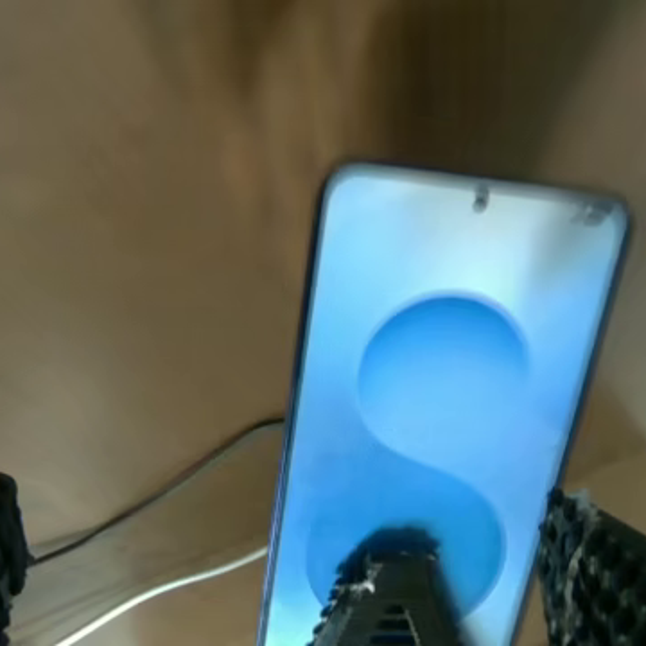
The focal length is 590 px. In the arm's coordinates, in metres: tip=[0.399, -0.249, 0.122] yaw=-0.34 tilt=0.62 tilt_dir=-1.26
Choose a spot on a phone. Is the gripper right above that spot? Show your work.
Phone: pixel (467, 262)
Going straight down, the gripper lands at: (106, 109)
Gap right in the image ≈ 0.064 m
Gap up in the image ≈ -0.004 m
Image right, in the arm's axes = (cos(yaw), sin(yaw)) = (cos(-0.34), sin(-0.34)) = (0.943, -0.333)
Image up, in the arm's axes = (-sin(yaw), cos(yaw)) = (0.333, 0.943)
Move = gap right × image right + gap up × image up = 0.064 × (0.943, -0.333) + (-0.004) × (0.333, 0.943) = (0.059, -0.025) m
New position = tip + move = (0.399, -0.249) + (0.059, -0.025) = (0.458, -0.274) m
Length of the move = √(0.059² + (-0.025)²) = 0.064 m
Lined up (within 0.02 m)? 0.064 ≥ 0.02, so no
